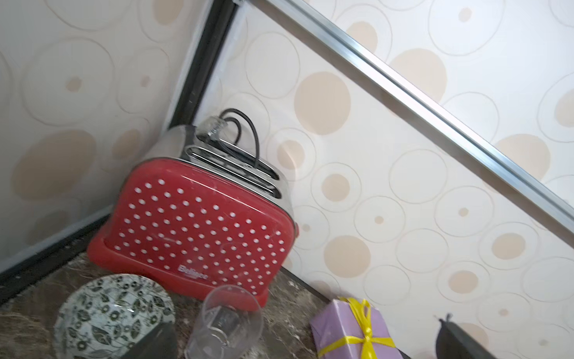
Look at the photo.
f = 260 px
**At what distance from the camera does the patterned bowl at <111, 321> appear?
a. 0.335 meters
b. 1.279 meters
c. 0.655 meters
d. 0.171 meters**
a.

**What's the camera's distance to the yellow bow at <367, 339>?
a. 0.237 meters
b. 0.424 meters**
b.

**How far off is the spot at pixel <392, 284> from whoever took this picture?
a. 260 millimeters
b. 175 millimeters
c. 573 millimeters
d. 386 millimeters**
c.

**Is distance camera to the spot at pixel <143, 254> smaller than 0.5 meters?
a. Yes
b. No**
a.

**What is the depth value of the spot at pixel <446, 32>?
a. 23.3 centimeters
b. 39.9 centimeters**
b.

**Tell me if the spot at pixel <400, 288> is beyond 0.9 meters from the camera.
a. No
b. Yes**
a.

